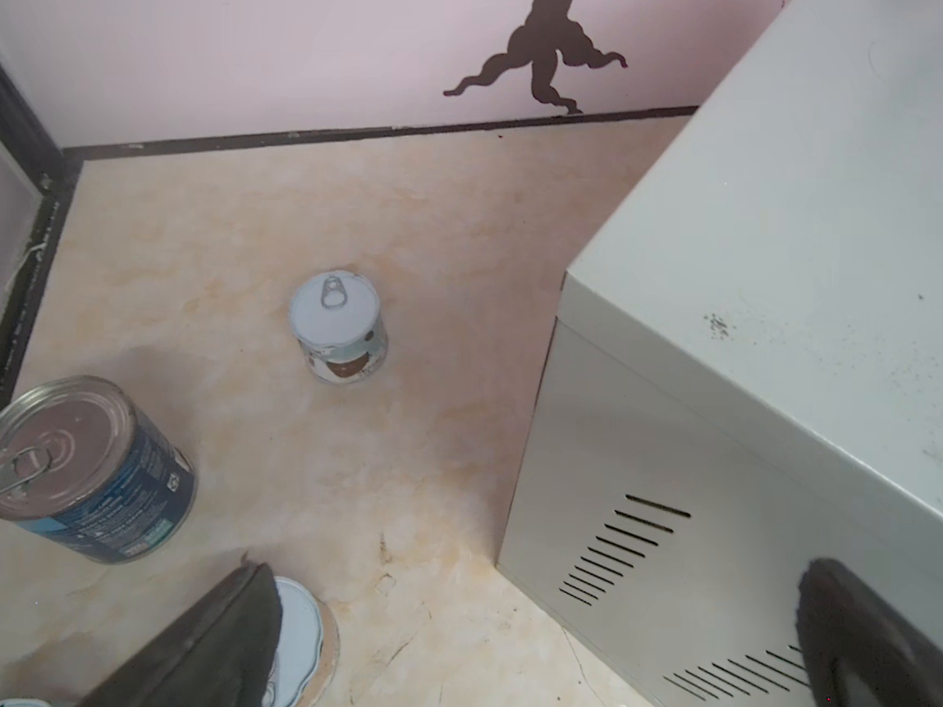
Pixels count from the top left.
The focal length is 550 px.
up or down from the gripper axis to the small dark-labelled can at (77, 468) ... down
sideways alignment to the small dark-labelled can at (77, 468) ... left by 272 mm
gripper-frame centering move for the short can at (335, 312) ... left by 162 mm, down by 143 mm
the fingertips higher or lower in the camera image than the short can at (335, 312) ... lower
